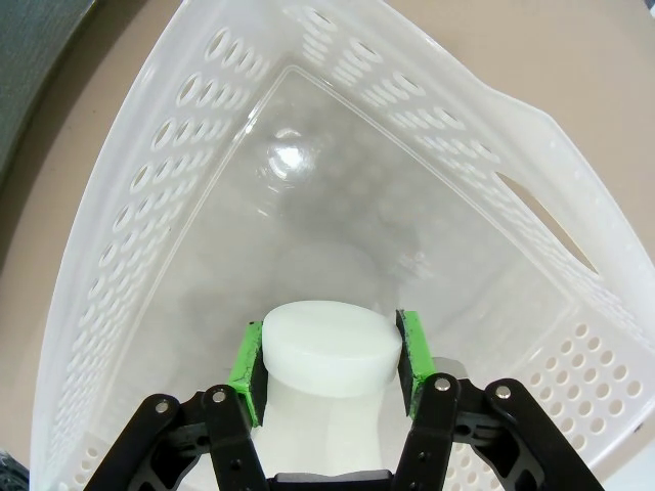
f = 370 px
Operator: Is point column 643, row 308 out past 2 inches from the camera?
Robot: yes
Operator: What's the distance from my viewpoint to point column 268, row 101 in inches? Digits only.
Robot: 5.1
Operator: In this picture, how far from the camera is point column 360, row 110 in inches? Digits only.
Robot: 5.2
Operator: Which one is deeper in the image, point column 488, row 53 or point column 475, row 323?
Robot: point column 475, row 323
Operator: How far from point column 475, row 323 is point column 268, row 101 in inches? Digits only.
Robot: 5.5
